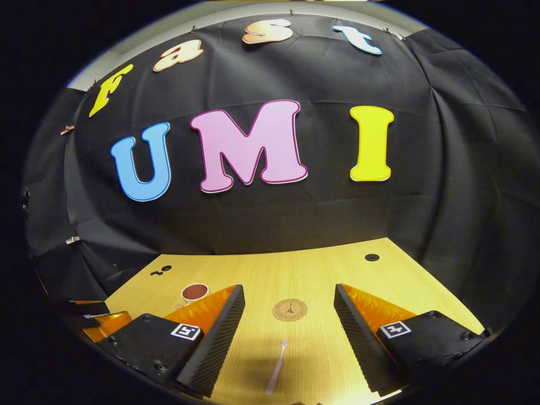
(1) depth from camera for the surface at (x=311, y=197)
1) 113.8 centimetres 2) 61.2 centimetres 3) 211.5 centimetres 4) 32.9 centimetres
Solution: 2
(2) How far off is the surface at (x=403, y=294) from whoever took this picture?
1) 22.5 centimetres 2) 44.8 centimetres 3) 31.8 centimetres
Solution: 3
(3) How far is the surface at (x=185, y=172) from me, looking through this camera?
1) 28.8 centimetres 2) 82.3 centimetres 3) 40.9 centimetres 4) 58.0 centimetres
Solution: 4
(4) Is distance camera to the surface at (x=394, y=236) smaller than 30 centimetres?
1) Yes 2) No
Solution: 2
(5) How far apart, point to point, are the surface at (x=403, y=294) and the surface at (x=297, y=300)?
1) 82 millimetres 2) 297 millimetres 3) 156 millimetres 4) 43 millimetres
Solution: 2
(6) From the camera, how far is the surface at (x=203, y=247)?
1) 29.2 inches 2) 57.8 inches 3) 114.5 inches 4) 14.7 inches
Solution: 1
